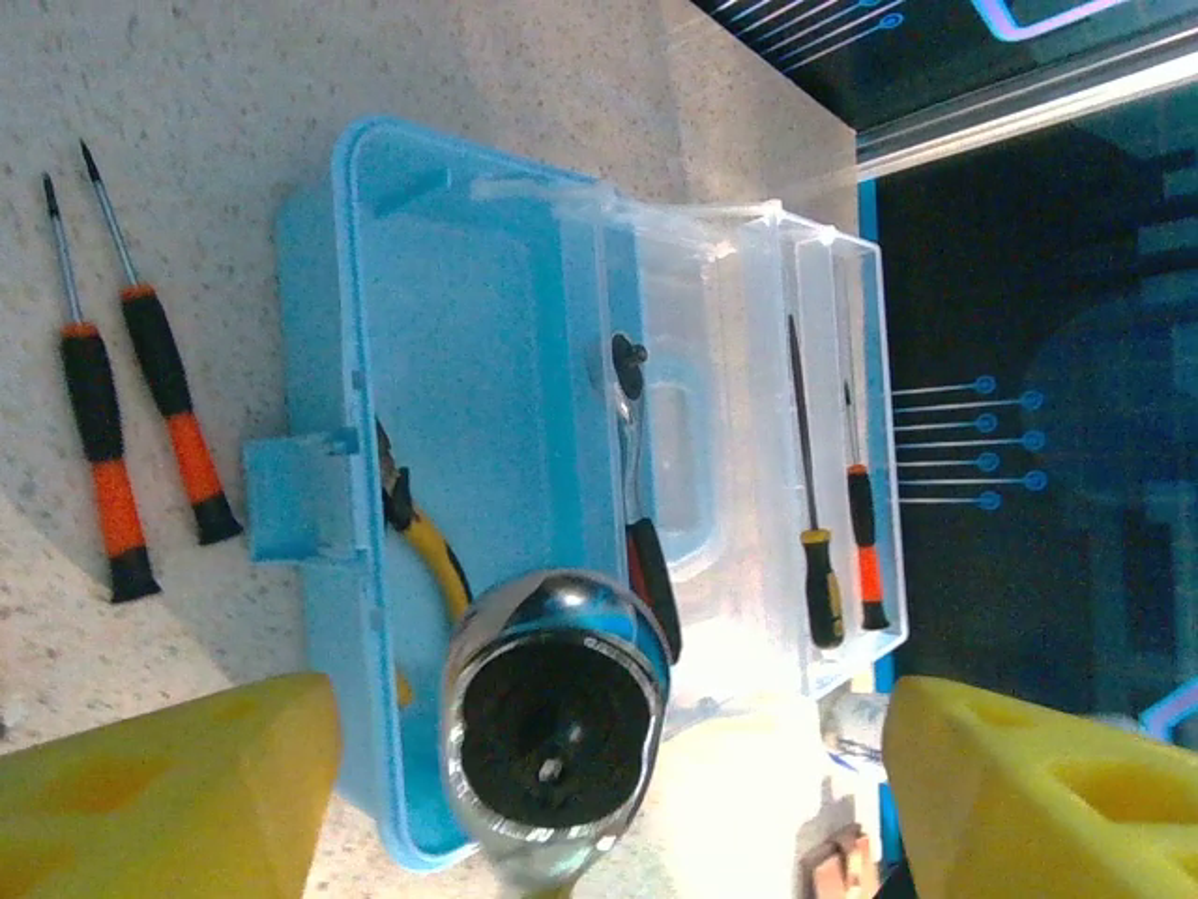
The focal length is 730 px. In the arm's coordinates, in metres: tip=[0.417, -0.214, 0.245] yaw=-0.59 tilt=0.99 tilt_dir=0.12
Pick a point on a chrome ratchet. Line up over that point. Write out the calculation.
Chrome ratchet: at (553, 720)
Spot straight below the gripper: (111, 597)
Gap right in the image ≈ 0.035 m
Gap up in the image ≈ -0.015 m
Image right, in the arm's axes = (cos(yaw), sin(yaw)) = (cos(-0.59), sin(-0.59)) = (0.831, -0.556)
Image up, in the arm's axes = (-sin(yaw), cos(yaw)) = (0.556, 0.831)
Move = gap right · image right + gap up · image up = 0.035 · (0.831, -0.556) + (-0.015) · (0.556, 0.831) = (0.021, -0.032) m
Goal = tip + move = (0.417, -0.214) + (0.021, -0.032) = (0.438, -0.246) m
Distance to move = √(0.021² + (-0.032)²) = 0.038 m
Lined up already (within 0.02 m)? 0.038 ≥ 0.02, so no
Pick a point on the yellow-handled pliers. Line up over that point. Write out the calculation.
Yellow-handled pliers: at (427, 547)
Spot straight below the gripper: (111, 597)
Gap right in the image ≈ 0.120 m
Gap up in the image ≈ 0.015 m
Image right, in the arm's axes = (cos(yaw), sin(yaw)) = (cos(-0.59), sin(-0.59)) = (0.831, -0.556)
Image up, in the arm's axes = (-sin(yaw), cos(yaw)) = (0.556, 0.831)
Move = gap right · image right + gap up · image up = 0.120 · (0.831, -0.556) + 0.015 · (0.556, 0.831) = (0.108, -0.054) m
Goal = tip + move = (0.417, -0.214) + (0.108, -0.054) = (0.525, -0.268) m
Distance to move = √(0.108² + (-0.054)²) = 0.121 m
Lined up already (within 0.02 m)? 0.121 ≥ 0.02, so no
